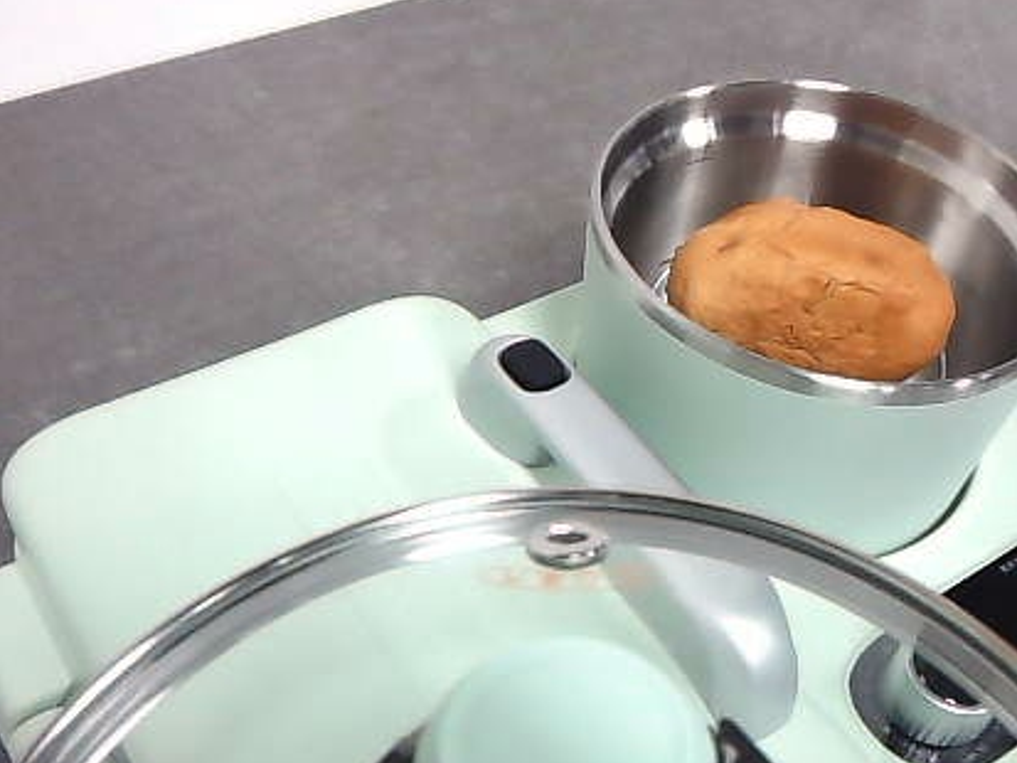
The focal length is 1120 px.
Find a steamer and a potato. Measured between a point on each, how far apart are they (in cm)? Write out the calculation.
Steamer: pixel (811, 434), depth ~ 32.6 cm
Potato: pixel (816, 291), depth ~ 34.7 cm
Offset across the image ~ 4.6 cm
Depth offset = 34.7 - 32.6 = 2.1 cm
Total distance = sqrt(offset across the image**2 + depth offset**2) = sqrt(4.6**2 + 2.1**2) = 5.1 cm
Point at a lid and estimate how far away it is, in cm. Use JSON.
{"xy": [254, 717], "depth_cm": 29.2}
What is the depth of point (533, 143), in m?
0.612
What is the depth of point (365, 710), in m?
0.292
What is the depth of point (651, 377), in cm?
34.4
